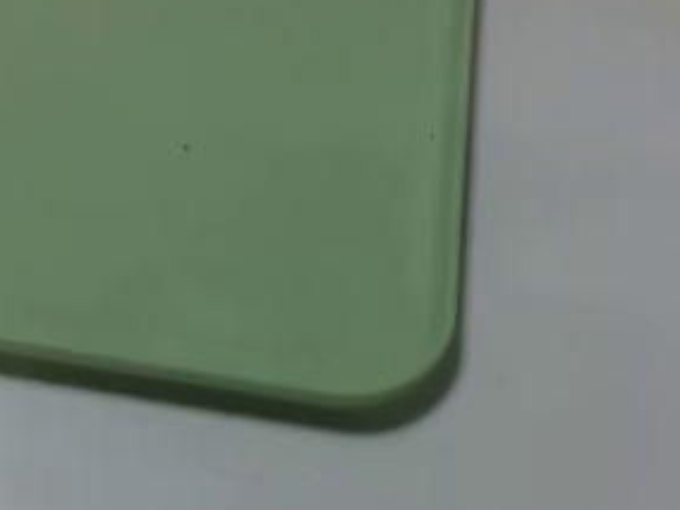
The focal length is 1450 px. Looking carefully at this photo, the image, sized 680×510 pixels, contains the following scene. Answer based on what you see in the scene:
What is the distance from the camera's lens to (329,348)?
413 millimetres

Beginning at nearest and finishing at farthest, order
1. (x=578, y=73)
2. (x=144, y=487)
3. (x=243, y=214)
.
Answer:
(x=144, y=487), (x=243, y=214), (x=578, y=73)

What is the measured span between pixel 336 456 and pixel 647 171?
5.92 inches

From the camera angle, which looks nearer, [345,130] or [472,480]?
[472,480]

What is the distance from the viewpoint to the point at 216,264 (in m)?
0.425

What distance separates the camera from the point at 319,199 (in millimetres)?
445

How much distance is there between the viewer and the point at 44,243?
42.0 cm

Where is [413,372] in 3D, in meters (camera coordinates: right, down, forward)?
(0.020, 0.033, 0.407)

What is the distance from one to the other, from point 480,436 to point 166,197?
11.8cm

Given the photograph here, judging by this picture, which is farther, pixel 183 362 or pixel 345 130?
pixel 345 130

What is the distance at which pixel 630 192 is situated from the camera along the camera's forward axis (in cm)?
46.9

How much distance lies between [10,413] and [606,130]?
21.7 cm

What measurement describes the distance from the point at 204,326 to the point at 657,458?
0.132 metres

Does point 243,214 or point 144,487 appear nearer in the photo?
point 144,487

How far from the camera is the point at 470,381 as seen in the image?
41.8cm

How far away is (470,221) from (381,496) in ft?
0.332

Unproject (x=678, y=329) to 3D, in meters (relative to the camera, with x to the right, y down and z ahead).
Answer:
(0.100, 0.022, 0.441)

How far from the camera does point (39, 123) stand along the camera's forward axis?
17.54 inches

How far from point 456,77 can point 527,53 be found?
3.1 cm

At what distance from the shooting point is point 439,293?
0.429 m

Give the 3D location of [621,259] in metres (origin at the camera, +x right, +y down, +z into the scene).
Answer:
(0.086, 0.002, 0.453)

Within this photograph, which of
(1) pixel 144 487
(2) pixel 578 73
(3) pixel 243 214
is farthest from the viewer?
(2) pixel 578 73

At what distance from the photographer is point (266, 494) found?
387 millimetres
